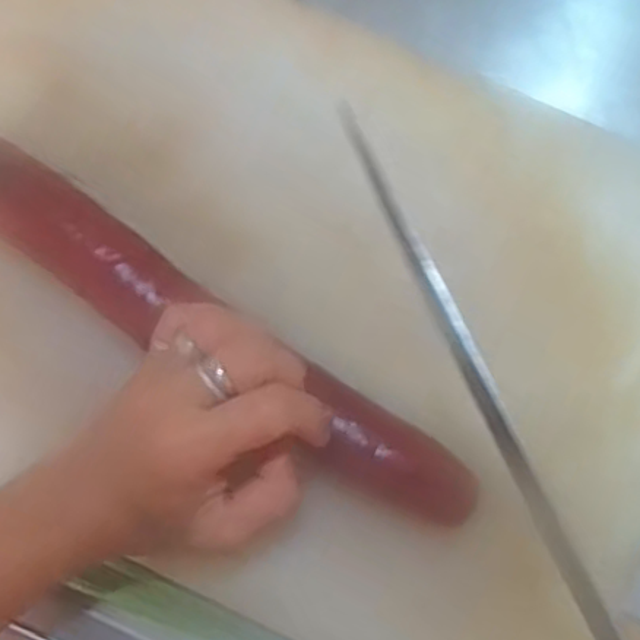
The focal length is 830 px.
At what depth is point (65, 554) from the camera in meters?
0.360

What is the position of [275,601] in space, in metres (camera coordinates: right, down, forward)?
(-0.019, 0.130, 0.394)

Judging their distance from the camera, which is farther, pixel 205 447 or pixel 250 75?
pixel 250 75

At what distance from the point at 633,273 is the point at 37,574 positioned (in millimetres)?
307

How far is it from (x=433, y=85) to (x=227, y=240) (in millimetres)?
137

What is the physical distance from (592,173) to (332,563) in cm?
23.7

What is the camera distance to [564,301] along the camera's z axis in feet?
1.353

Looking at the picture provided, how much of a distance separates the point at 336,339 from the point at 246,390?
87 mm

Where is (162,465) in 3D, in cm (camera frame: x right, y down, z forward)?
(-5.9, 5.6, 33.3)

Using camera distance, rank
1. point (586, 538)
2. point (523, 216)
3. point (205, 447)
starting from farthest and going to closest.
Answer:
point (523, 216) > point (586, 538) > point (205, 447)

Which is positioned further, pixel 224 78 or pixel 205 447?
pixel 224 78

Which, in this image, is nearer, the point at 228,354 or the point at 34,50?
the point at 228,354

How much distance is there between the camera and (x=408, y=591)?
15.55 inches

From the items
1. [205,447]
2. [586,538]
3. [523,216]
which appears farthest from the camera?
[523,216]

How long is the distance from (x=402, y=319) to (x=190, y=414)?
124 millimetres

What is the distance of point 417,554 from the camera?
0.395m

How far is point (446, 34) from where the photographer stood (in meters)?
0.496

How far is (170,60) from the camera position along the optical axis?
0.455m

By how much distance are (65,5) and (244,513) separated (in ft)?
0.964

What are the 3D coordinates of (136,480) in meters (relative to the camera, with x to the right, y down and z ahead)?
(-0.070, 0.062, 0.338)

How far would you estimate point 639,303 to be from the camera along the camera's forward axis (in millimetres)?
407

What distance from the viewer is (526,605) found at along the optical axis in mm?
385

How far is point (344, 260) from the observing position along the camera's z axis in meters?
0.418
